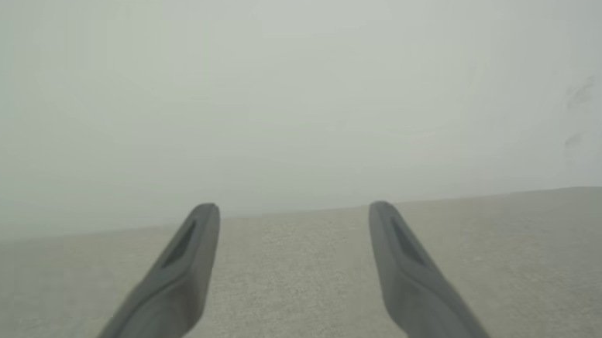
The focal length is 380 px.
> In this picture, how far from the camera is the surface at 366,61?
Its depth is about 55.3 centimetres.
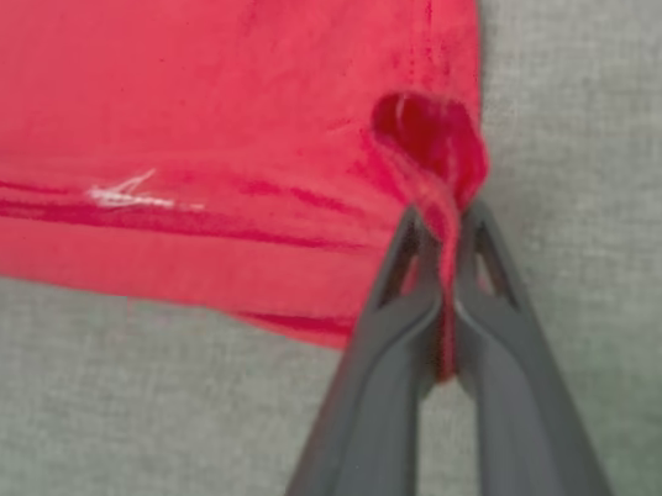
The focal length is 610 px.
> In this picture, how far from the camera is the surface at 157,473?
Its depth is about 14.1 centimetres.
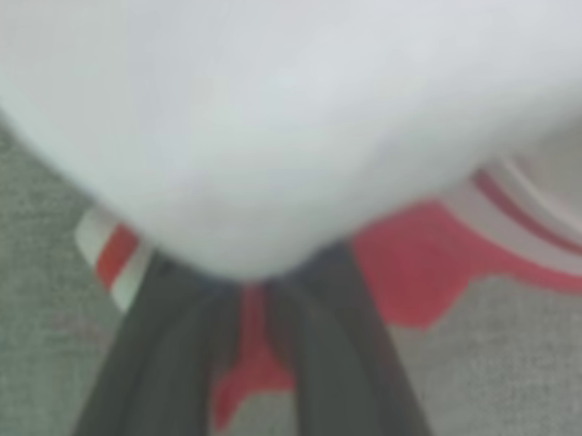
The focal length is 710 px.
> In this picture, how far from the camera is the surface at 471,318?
Its depth is about 14.1 centimetres.
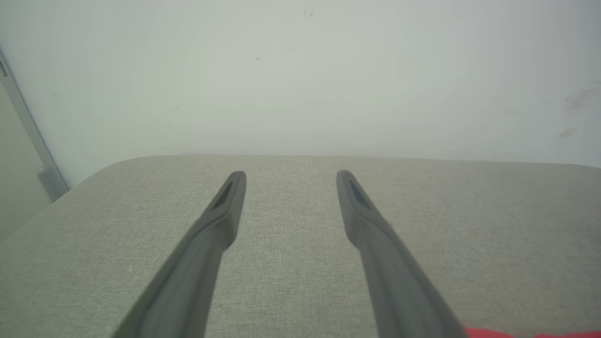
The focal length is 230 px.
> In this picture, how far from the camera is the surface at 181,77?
Its depth is about 52.8 centimetres.
